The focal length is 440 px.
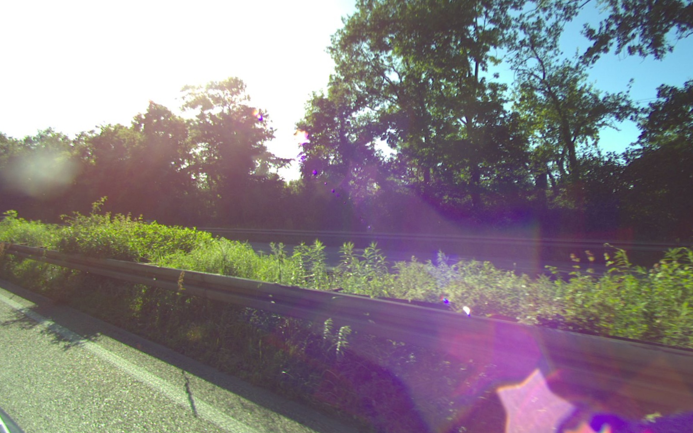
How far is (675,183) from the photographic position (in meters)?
15.8

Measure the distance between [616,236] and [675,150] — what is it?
3658 millimetres

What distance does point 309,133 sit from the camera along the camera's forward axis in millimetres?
27841

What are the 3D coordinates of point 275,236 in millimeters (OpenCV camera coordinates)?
(-4314, 1131, 26434)

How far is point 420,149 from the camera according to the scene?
2294 cm

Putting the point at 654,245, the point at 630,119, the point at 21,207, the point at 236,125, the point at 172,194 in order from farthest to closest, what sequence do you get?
the point at 21,207
the point at 172,194
the point at 236,125
the point at 630,119
the point at 654,245

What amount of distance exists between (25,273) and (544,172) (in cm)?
2458

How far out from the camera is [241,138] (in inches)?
1407

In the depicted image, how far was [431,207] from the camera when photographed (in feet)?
75.5

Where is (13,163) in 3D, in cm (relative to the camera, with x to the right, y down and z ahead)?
(-5271, -814, 6927)

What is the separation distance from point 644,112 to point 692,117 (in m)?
1.45

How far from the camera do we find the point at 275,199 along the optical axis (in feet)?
106

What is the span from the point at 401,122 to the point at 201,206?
24.3 metres

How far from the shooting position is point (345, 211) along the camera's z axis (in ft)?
89.5

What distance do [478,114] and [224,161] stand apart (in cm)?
2095

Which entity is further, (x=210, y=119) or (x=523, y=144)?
(x=210, y=119)

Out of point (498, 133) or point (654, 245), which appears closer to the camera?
point (654, 245)

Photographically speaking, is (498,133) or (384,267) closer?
(384,267)

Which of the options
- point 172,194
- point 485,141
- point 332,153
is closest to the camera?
point 485,141

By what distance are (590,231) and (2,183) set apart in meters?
82.9

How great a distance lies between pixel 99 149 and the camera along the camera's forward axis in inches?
2140

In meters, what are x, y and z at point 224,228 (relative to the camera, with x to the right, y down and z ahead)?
(-9.62, 0.94, 34.61)

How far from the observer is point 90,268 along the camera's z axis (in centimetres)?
792
